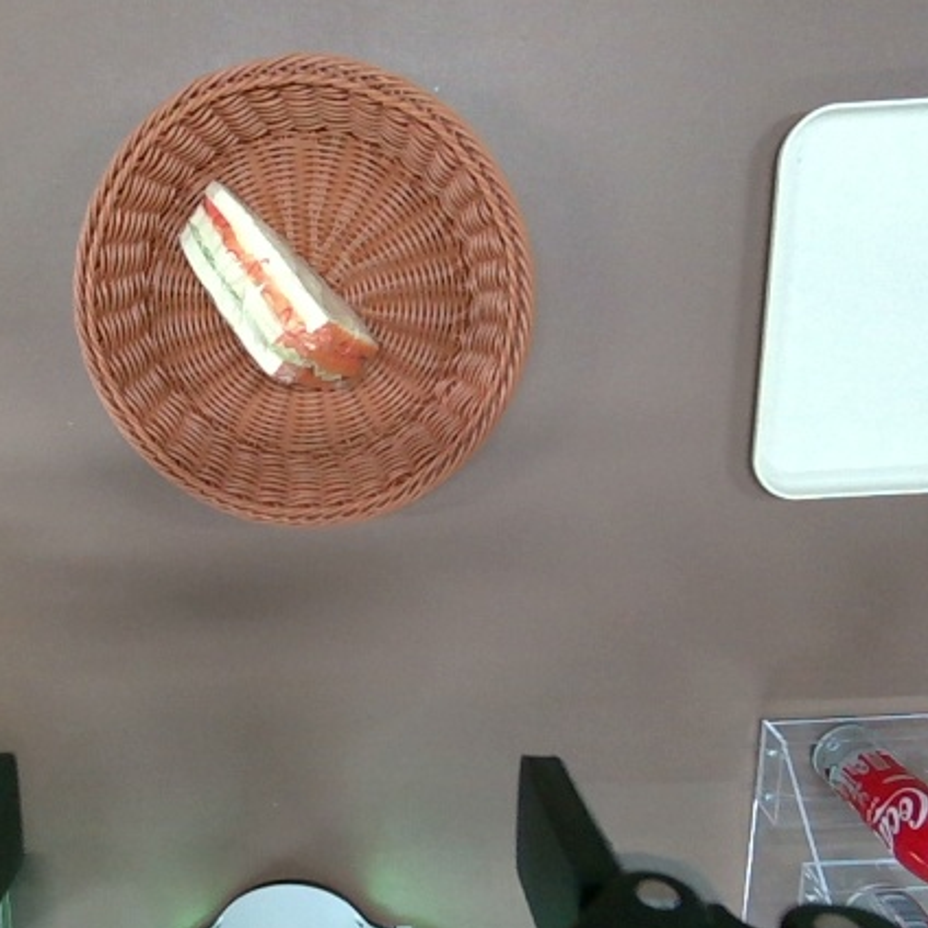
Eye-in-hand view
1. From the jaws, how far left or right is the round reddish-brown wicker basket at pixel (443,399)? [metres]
Right 0.087 metres
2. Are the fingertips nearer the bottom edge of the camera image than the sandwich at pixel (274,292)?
Yes
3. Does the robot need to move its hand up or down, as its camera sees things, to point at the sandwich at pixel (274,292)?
Up
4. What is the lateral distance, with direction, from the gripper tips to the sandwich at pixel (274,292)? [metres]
Left 0.022 metres
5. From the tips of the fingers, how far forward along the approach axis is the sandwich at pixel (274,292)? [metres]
About 0.343 metres
